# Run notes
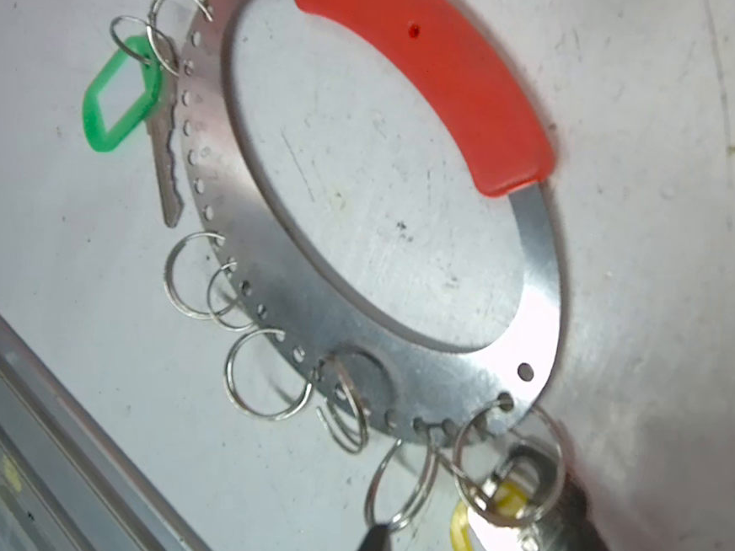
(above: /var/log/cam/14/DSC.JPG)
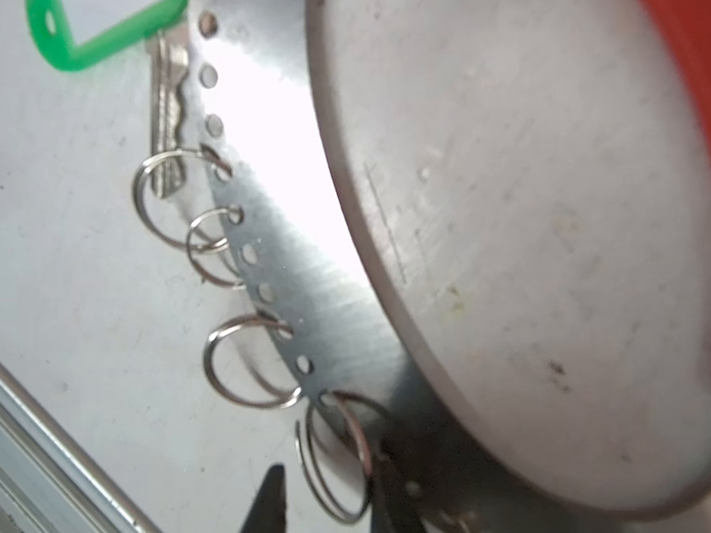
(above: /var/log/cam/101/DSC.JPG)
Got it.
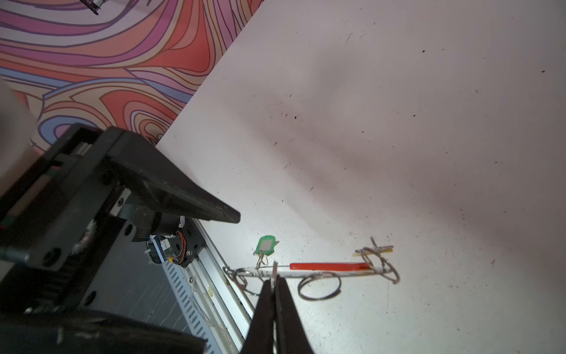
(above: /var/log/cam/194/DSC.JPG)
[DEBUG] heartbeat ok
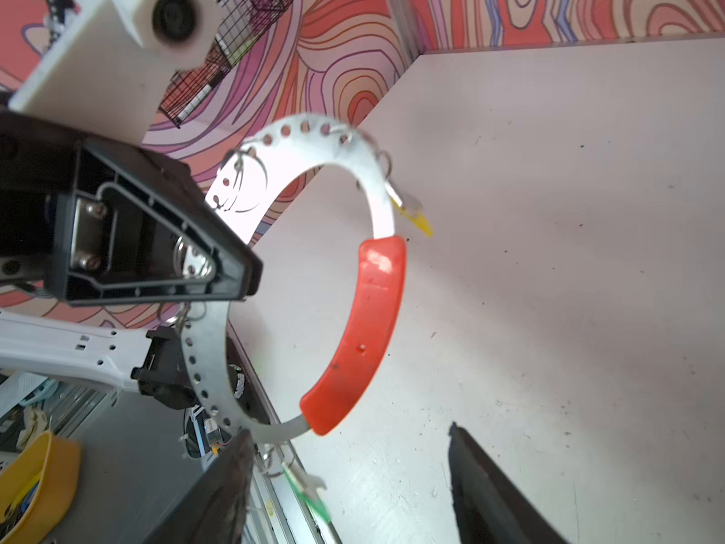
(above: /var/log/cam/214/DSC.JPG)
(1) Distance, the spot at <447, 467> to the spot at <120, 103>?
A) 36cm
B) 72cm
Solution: A) 36cm
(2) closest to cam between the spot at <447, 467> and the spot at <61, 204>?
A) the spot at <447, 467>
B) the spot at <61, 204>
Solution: B) the spot at <61, 204>
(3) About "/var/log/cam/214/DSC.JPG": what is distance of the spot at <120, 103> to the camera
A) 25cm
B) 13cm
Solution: B) 13cm
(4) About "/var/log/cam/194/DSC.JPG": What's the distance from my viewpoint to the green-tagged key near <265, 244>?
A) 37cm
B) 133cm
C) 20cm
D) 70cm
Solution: A) 37cm
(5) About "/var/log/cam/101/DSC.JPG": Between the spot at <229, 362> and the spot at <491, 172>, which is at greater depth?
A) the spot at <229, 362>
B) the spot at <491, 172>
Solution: A) the spot at <229, 362>
